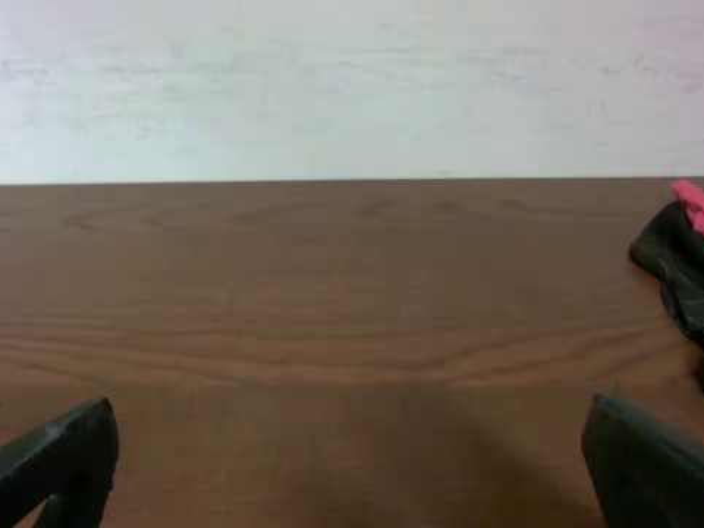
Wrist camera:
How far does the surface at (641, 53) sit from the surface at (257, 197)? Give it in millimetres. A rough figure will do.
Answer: 451 millimetres
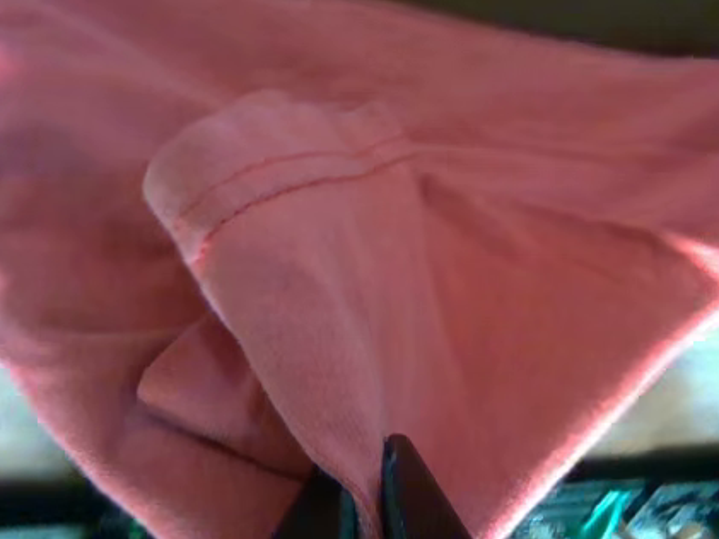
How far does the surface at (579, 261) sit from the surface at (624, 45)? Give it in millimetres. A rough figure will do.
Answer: 100 millimetres
